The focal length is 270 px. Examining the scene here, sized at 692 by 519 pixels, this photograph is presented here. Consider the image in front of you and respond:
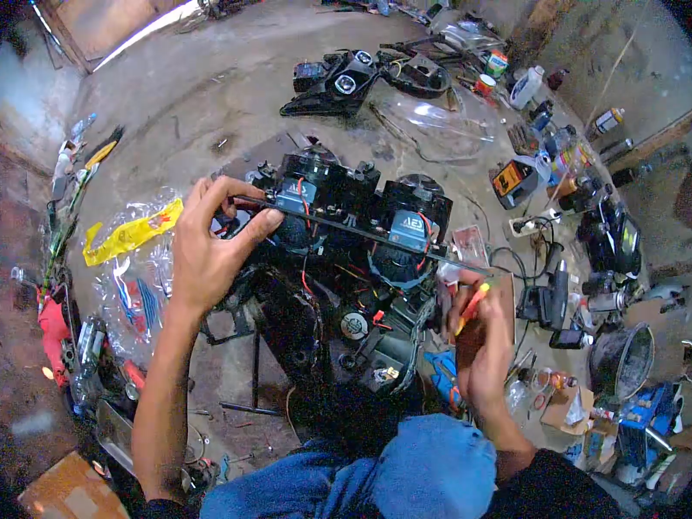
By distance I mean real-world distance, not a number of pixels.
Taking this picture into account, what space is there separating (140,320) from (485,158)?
46.43 inches

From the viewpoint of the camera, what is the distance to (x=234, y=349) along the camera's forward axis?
62.0 centimetres

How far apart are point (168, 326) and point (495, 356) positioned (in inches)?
13.08

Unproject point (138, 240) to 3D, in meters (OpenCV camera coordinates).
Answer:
(-0.636, -0.060, 0.628)

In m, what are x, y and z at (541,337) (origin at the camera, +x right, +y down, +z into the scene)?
(0.628, 0.249, 0.654)

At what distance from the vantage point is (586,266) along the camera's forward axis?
28.02 inches

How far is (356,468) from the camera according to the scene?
1.097 feet

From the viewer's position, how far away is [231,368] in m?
0.610

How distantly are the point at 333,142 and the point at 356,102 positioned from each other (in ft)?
0.560

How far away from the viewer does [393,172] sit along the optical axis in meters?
0.746

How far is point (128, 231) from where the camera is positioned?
24.75 inches

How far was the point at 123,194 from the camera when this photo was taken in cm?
69.4

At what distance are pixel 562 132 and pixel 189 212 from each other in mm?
1201

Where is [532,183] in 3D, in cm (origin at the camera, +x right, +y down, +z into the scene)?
(49.8, -20.4, 56.0)

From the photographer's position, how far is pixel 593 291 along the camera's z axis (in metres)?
0.679

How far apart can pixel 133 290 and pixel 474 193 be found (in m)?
1.061

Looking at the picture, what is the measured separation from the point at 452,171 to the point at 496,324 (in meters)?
0.625

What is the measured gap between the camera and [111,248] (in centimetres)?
60.4
